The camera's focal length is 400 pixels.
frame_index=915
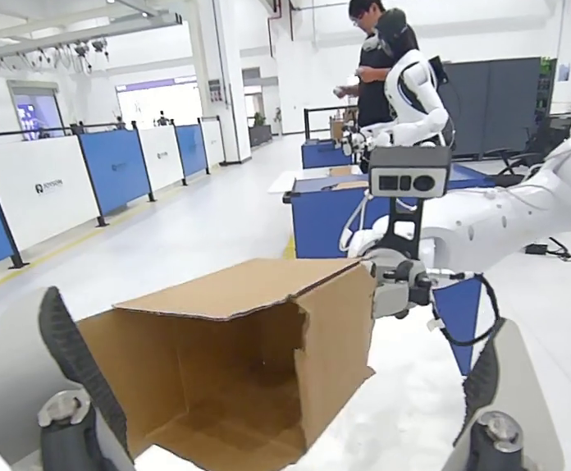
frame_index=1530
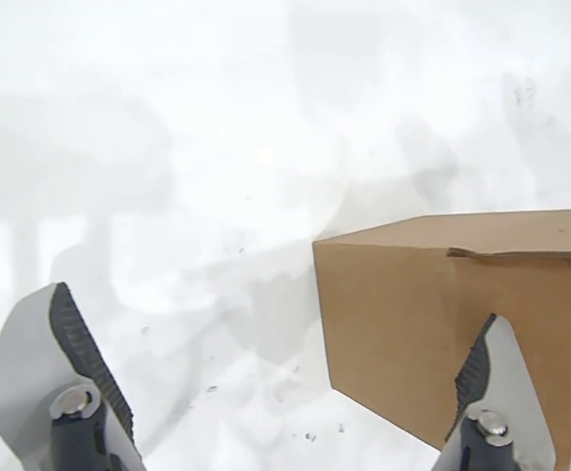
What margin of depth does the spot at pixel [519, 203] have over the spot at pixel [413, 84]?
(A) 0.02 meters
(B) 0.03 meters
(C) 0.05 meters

(C)

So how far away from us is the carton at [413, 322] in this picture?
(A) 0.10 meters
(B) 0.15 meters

(B)

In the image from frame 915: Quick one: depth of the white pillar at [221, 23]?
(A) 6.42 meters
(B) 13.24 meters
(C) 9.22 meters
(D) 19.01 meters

(A)

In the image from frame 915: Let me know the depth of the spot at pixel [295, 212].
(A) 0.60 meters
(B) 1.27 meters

(B)

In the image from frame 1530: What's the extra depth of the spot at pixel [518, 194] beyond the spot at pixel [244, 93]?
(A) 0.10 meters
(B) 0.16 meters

(A)

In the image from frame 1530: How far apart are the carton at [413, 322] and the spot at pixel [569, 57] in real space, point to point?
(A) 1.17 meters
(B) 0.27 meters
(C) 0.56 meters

(B)

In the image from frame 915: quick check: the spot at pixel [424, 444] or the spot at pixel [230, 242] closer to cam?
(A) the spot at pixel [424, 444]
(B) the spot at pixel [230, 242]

(A)

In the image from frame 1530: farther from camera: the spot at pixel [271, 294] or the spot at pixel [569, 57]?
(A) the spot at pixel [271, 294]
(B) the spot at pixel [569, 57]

(B)

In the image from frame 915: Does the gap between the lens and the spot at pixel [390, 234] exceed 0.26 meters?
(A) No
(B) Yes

(B)

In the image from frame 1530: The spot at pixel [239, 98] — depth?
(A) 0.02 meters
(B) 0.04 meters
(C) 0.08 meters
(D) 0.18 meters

(D)

